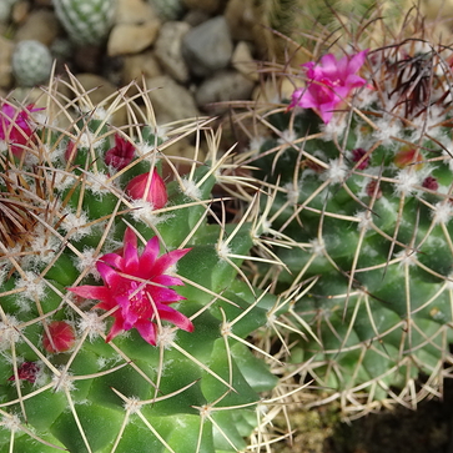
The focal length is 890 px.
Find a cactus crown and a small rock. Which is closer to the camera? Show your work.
Cactus crown: at (397, 207), depth: about 17.3 cm
Small rock: at (172, 50), depth: about 28.3 cm
Compare the depths: 17.3 < 28.3
Answer: cactus crown
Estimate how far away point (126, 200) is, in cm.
15.1
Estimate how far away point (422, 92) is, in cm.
17.1
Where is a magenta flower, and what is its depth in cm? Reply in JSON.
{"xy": [137, 288], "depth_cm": 13.7}
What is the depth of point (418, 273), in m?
0.18
